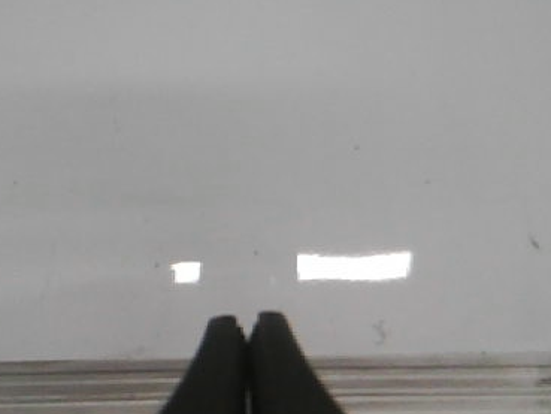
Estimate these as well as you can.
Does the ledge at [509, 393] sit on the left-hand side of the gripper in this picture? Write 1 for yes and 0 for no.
0
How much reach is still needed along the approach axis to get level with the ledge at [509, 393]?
Something like 3.3 cm.
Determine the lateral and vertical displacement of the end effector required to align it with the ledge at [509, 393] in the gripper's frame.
The gripper should go 5.7 cm to the right and 3.1 cm down.
